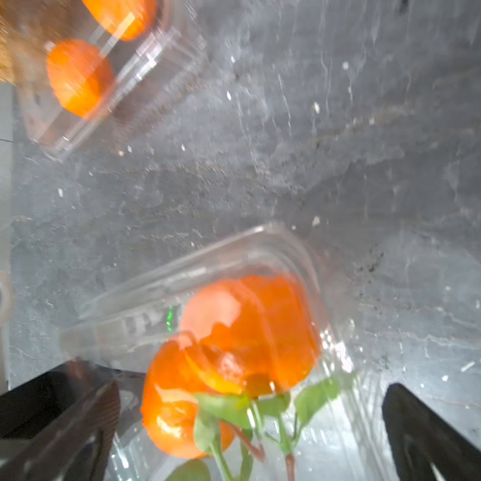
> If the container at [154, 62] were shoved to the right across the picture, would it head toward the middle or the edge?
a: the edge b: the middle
b
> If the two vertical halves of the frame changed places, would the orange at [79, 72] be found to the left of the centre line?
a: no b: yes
a
